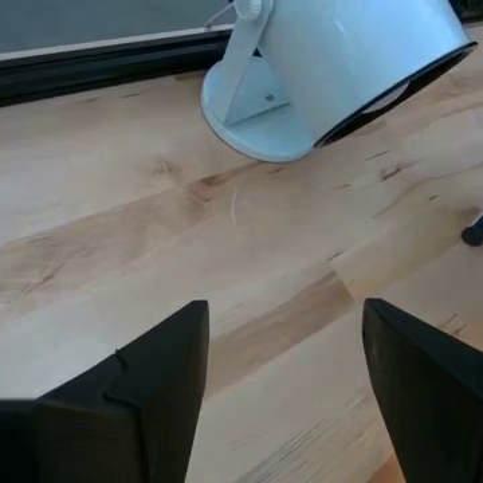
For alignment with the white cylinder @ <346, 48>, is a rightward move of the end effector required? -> Yes
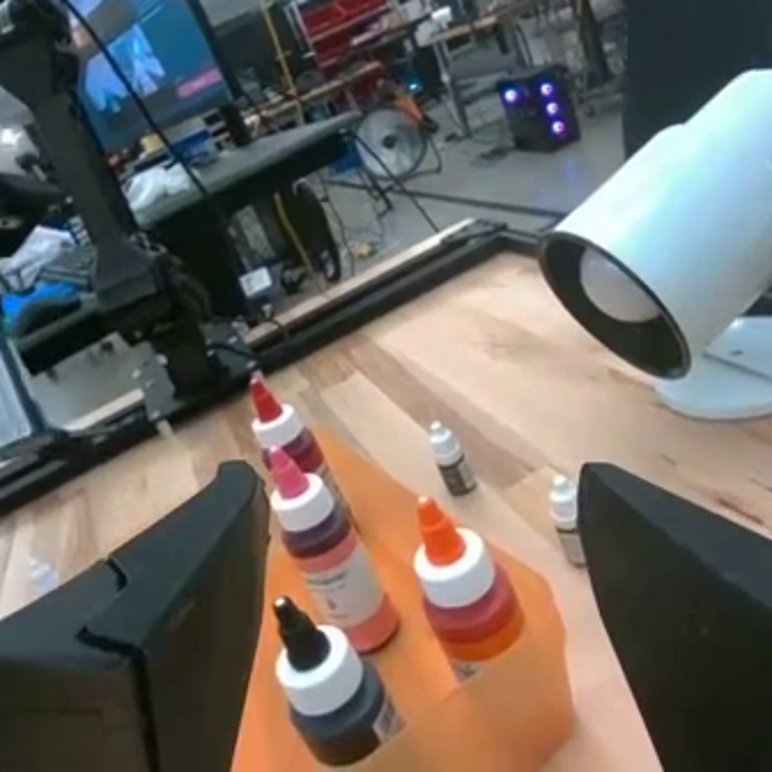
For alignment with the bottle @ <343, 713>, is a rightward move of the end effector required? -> No
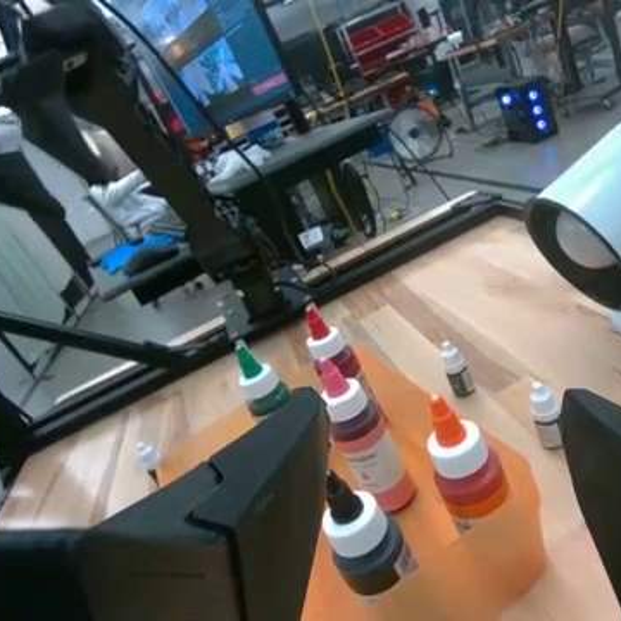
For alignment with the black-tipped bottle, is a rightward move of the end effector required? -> No
